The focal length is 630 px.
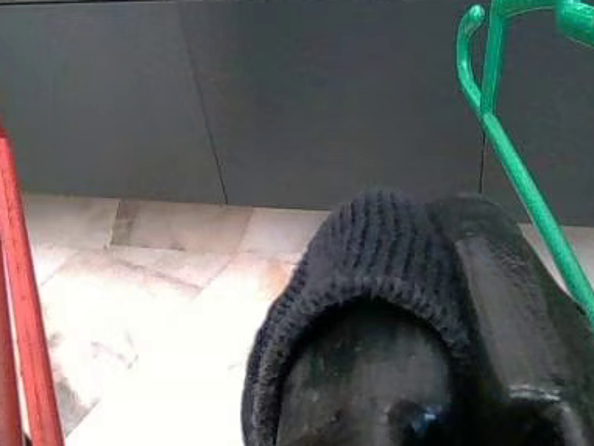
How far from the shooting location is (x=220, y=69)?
2.650ft

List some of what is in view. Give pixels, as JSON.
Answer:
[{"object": "dark knitted cloth", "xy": [365, 270]}]

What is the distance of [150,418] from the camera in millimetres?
996

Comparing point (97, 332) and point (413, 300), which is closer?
point (413, 300)

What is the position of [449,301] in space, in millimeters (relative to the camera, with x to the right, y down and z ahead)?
(16, 8, 64)

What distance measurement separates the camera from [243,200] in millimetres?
926

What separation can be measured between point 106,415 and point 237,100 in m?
0.549

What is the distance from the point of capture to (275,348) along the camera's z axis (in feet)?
0.222

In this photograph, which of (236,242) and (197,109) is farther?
(236,242)

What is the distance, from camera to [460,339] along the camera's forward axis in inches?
2.44

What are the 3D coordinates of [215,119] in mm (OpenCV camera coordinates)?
(-107, -138, 855)

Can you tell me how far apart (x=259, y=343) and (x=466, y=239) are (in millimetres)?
27

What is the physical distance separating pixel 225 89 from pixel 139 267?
0.606 meters

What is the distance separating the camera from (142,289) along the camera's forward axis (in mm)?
1256

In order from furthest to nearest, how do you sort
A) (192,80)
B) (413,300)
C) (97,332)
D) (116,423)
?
(97,332) > (116,423) > (192,80) > (413,300)

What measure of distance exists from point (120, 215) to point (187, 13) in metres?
0.789

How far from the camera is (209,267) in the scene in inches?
50.55

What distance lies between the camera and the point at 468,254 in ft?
0.232
